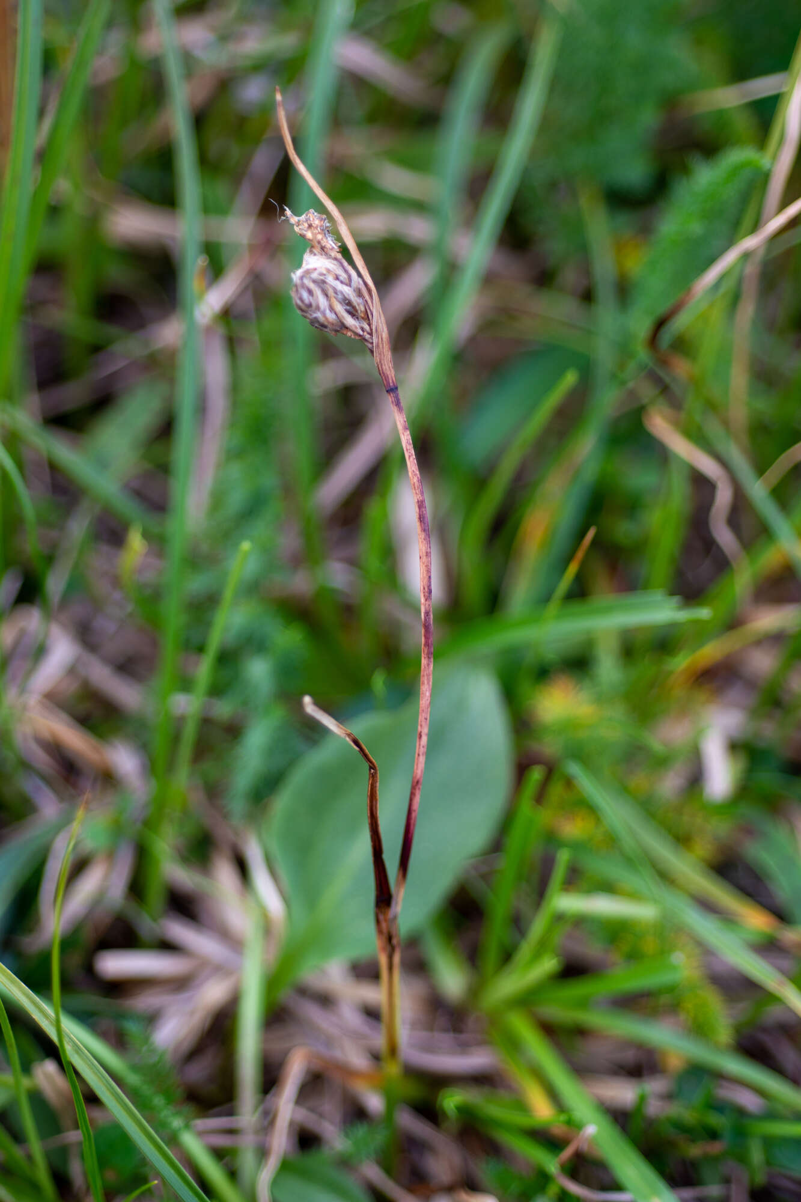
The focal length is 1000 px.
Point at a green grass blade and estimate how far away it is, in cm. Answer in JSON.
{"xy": [493, 203], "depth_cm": 15.4}
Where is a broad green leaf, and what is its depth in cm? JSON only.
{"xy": [339, 816], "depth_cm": 14.2}
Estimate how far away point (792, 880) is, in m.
0.154
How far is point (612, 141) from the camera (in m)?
0.182
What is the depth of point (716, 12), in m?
0.195
